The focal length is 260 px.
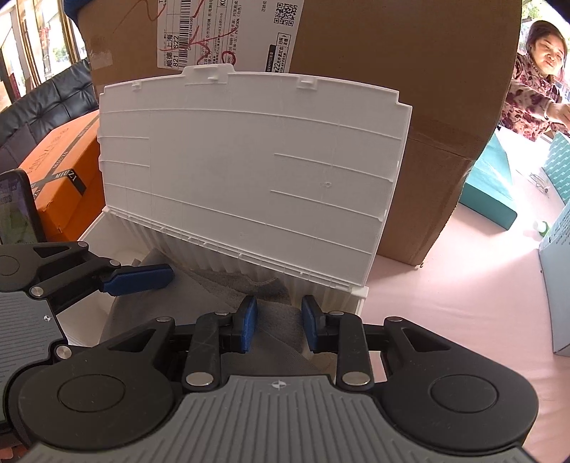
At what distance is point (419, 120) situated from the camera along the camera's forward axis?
14.3 centimetres

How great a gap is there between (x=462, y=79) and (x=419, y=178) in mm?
84

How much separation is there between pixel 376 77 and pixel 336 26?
41mm

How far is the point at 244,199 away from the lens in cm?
14.0

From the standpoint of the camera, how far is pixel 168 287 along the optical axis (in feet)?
0.58

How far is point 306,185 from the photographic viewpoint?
12.4 centimetres

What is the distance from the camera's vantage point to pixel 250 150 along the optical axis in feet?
0.42

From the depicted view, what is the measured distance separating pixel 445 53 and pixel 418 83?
0.095 feet

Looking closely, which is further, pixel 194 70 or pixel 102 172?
pixel 102 172

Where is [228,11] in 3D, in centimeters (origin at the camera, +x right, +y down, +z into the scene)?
(-3.4, -16.1, 13.6)

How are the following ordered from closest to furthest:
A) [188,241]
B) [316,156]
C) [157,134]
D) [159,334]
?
[159,334] → [316,156] → [157,134] → [188,241]

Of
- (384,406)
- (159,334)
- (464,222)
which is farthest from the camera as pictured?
(464,222)

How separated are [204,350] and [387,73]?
17.2 cm

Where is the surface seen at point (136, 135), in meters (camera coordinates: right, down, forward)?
(-0.093, -0.069, 0.150)

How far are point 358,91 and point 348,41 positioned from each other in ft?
0.21

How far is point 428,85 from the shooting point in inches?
4.86

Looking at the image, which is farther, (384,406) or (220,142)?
(220,142)

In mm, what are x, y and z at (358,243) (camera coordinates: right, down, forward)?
(40, 2, 126)

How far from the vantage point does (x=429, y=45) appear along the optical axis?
0.10 m

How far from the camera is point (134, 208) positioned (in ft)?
0.59

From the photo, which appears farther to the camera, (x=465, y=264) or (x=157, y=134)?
(x=465, y=264)

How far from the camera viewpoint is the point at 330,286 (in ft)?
0.46
